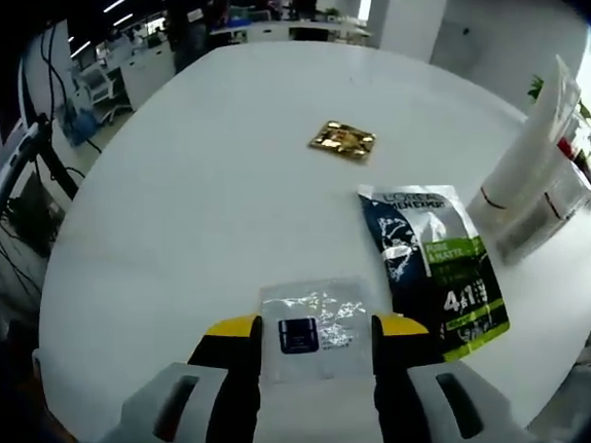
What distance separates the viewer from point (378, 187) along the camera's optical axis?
186 millimetres

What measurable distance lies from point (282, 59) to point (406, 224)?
531mm

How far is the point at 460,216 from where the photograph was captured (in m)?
0.169

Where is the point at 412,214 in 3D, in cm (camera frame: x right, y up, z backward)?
(9.9, 0.6, -16.6)

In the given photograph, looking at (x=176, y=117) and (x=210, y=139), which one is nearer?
(x=210, y=139)

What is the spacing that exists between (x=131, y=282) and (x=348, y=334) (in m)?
0.166

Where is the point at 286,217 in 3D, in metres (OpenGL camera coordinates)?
(-0.007, 0.003, -0.167)

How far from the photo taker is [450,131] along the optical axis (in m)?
0.272

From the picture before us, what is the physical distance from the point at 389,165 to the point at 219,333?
0.208 meters

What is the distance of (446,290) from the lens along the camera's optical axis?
0.127m

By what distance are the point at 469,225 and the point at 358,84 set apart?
32.7 cm

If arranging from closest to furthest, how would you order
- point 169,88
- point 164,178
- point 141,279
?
point 141,279
point 164,178
point 169,88

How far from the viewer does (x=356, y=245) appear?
15.4 centimetres

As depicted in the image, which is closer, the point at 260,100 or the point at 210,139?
the point at 210,139

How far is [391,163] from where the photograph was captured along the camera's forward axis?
207 millimetres

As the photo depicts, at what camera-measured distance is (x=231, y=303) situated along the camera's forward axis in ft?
0.424

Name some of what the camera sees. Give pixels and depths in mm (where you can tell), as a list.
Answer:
- clear sachet (315, 316)
- small gold packet (341, 140): 226 mm
- white tube (524, 146)
- white tabletop (218, 156): 210 mm

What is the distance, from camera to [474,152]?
0.798ft
